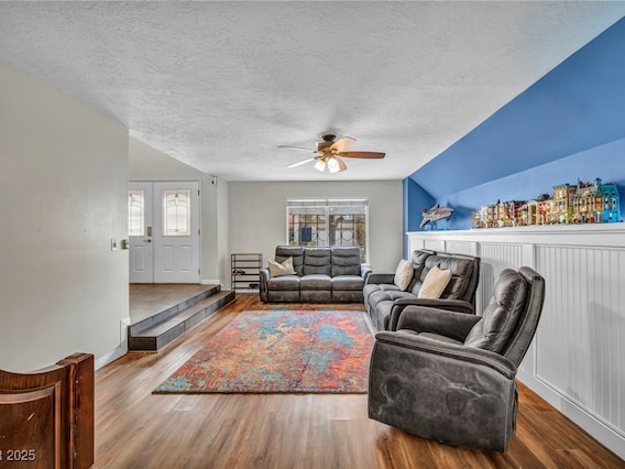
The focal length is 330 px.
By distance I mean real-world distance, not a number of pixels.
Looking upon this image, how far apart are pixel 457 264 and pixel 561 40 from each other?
82.4 inches

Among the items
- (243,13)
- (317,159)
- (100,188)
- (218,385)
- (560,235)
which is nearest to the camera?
(243,13)

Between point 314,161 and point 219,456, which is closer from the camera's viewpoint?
point 219,456

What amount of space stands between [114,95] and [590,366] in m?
3.85

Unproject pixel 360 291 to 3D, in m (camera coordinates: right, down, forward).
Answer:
(0.84, 0.99, 5.70)

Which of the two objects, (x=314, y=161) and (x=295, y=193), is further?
(x=295, y=193)

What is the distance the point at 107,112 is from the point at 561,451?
4.23m

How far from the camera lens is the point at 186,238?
6.60 metres

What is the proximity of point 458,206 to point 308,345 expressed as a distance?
3347 millimetres

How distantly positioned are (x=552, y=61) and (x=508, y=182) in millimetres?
1839

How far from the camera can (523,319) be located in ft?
5.51

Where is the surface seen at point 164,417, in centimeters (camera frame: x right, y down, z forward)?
(-98, 122, 223)

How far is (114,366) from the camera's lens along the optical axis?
3.16 metres

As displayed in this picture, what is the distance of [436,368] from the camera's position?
70.7 inches

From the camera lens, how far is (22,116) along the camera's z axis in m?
2.33

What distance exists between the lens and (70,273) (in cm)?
277

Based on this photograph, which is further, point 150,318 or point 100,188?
point 150,318

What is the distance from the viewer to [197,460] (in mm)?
1795

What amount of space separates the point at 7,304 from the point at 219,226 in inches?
174

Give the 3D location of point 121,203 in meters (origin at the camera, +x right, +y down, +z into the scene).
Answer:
(-1.94, -0.32, 3.44)

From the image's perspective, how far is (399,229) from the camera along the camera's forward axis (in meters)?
6.90

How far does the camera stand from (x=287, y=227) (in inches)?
277

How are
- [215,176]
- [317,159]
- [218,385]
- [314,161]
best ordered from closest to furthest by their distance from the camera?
[218,385], [317,159], [314,161], [215,176]
